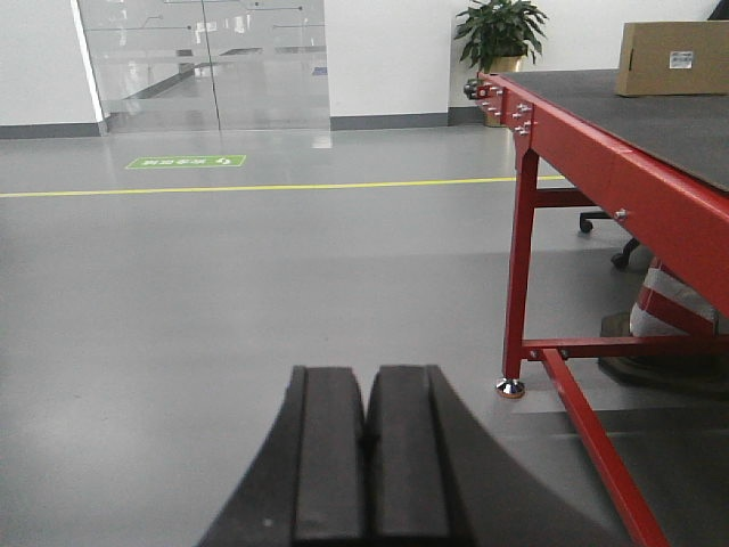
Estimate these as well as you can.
What is the depth value of the red-framed table at [594, 171], in feet? Return JSON.
=> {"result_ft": 3}
What is the depth value of the package at [672, 57], in feet? Return JSON.
=> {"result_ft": 4}
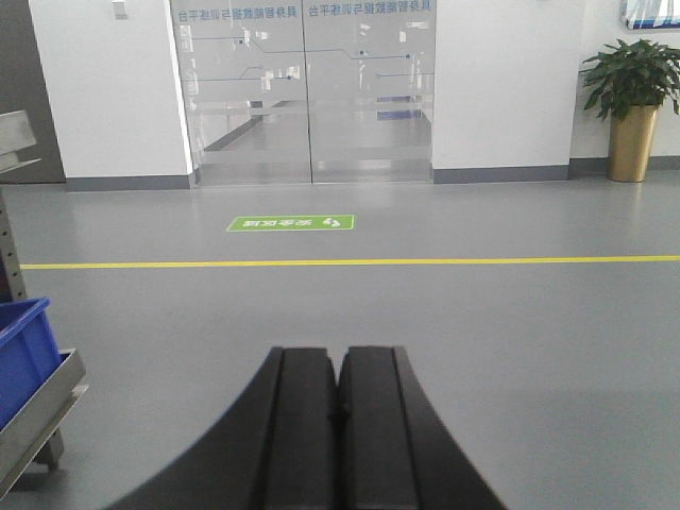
What is the depth value of the blue bin at [21, 356], in feet? Return JSON.
=> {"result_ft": 3}
What is the depth value of the metal cart at [43, 408], in feet? Return JSON.
=> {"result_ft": 4}
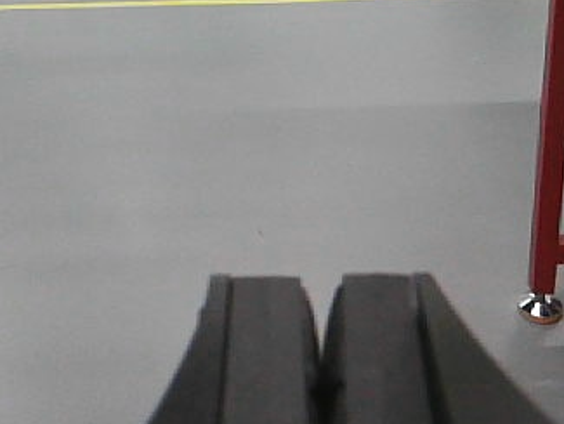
What is the depth value of the spot at pixel [132, 132], in feet? Return JSON.
=> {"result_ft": 7}
What is the depth value of the spot at pixel [87, 65], in feet? Return JSON.
=> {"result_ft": 9}
